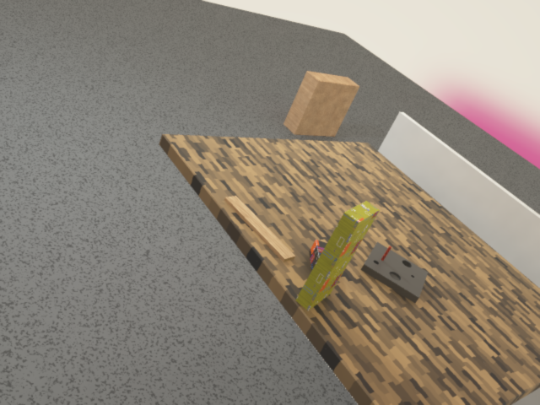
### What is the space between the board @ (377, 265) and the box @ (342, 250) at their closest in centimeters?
12.7 cm

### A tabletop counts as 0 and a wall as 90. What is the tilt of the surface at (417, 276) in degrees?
1°

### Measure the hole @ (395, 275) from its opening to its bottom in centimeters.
0.5 cm

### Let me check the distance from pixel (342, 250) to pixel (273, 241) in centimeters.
20.7 cm

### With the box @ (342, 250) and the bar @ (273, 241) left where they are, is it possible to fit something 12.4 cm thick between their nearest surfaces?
No

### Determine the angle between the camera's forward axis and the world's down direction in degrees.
61°

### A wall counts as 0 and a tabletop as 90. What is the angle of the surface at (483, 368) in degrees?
90°

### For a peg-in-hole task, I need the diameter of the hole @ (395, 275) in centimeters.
2.5 cm

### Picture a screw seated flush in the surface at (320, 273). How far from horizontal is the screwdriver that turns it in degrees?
0°

